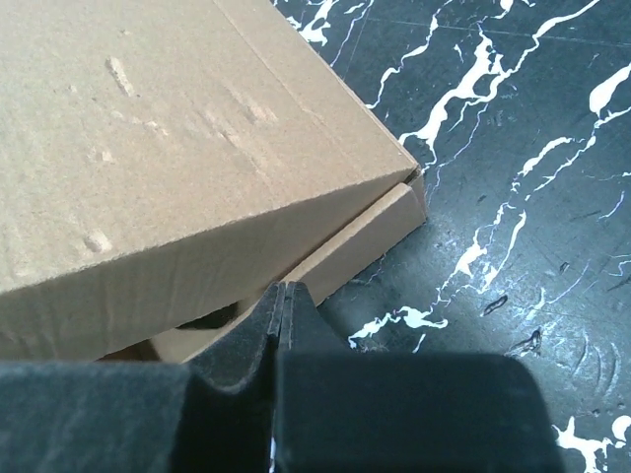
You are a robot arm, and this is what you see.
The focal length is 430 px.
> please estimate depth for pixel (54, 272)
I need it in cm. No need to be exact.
Approximately 10 cm.
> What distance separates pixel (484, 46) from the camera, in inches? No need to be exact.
Approximately 9 in.
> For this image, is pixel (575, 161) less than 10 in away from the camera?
yep
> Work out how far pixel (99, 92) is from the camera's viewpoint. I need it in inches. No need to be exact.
Close to 5 in.
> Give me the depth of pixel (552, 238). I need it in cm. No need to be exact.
Estimated at 20 cm.
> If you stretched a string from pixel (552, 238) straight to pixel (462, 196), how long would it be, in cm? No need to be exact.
Roughly 4 cm.
